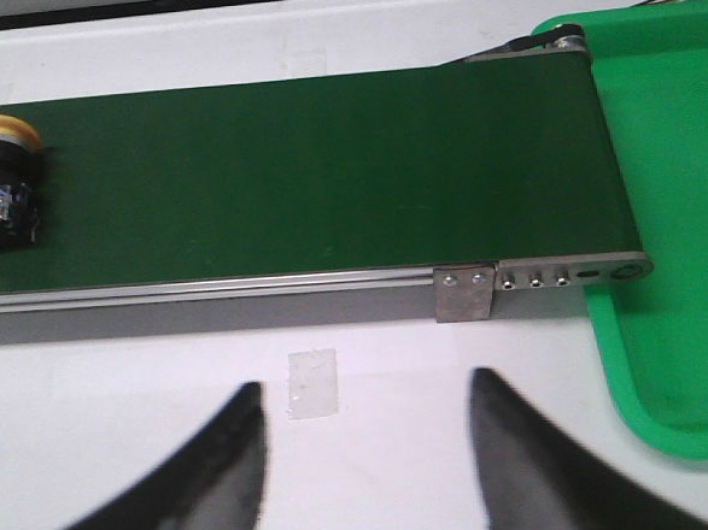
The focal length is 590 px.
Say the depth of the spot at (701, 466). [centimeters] It's roughly 31.6 cm from the lens.
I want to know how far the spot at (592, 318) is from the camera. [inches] 13.4 in.
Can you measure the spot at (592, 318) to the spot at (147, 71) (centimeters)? About 41.9 cm, straight-line.
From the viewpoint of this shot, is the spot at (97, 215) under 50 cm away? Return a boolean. true
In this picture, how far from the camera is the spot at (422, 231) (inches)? I'd say 13.1 in.
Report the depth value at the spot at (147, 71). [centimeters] Depth: 52.5 cm.
